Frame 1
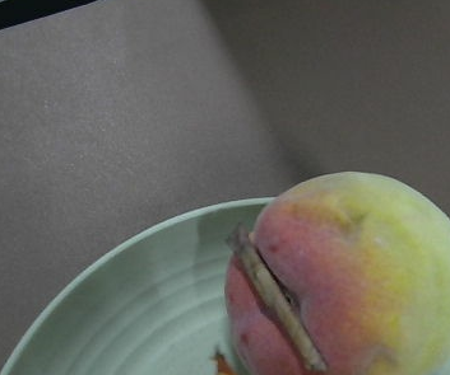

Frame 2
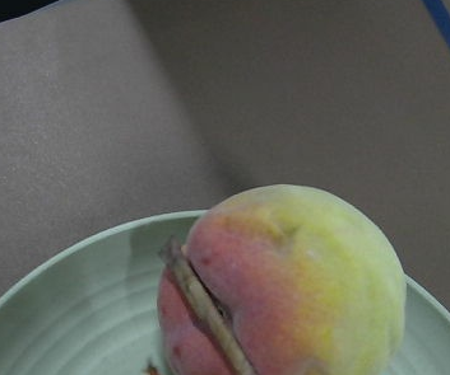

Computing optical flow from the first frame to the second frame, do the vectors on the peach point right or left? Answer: left
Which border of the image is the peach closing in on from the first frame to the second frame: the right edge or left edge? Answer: left edge
